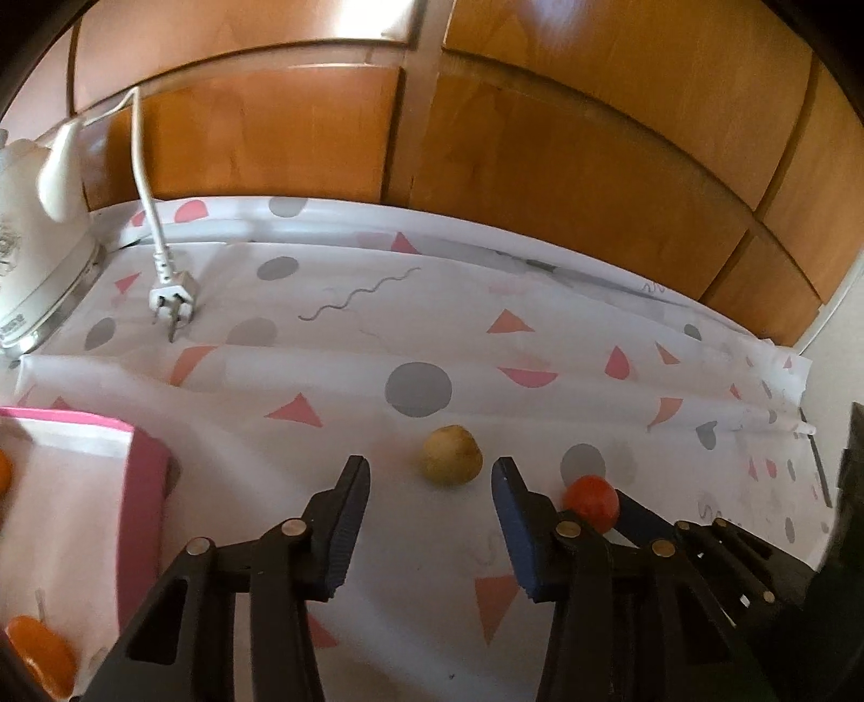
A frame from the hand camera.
Not the length, the width: how wide is the small tan fruit at x=451, y=452? In cm, please. Answer in JSON. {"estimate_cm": 2.5}
What's the z-distance of the red fruit at x=592, y=498 from the camera? In cm, please. Answer in JSON. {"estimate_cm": 13.1}
